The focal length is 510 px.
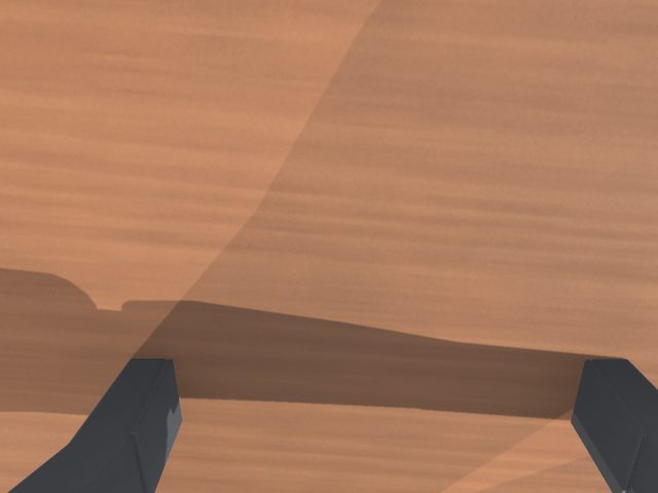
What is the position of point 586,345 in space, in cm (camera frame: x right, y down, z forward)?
(6.1, 2.4, 12.1)

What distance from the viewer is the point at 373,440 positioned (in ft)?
0.44

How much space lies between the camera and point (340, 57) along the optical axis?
0.10 m

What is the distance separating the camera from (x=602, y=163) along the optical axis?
104 millimetres

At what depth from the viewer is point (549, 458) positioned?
13.6 cm

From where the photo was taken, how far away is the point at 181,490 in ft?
0.47

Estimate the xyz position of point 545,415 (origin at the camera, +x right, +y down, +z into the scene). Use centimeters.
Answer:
(5.5, 4.3, 13.0)

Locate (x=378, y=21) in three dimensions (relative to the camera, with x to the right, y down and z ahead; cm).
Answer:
(0.9, -4.2, 9.4)

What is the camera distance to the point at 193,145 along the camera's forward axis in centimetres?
10.3

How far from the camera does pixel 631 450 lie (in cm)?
10.3

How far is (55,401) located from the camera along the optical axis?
13.0 cm

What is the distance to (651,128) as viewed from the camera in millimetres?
101

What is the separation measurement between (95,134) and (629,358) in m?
0.13
